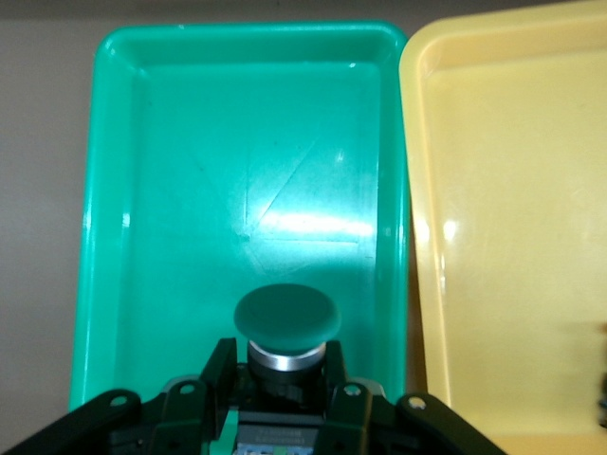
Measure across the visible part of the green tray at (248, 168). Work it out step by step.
Real size ≈ 24.9 cm
Edges: (83, 217), (407, 211)
Size in pixels = √((407 − 83)² + (217 − 211)²) = 324 px
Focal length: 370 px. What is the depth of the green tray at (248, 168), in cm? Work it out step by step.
Depth = focal length × real size ÷ size in pixels = 370 × 24.9 ÷ 324 = 28.4 cm
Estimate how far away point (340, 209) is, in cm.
29.3
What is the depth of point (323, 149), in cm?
29.8
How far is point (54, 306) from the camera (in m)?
0.311
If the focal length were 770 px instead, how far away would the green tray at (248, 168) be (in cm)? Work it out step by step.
Depth = focal length × real size ÷ size in pixels = 770 × 24.9 ÷ 324 = 59.2 cm
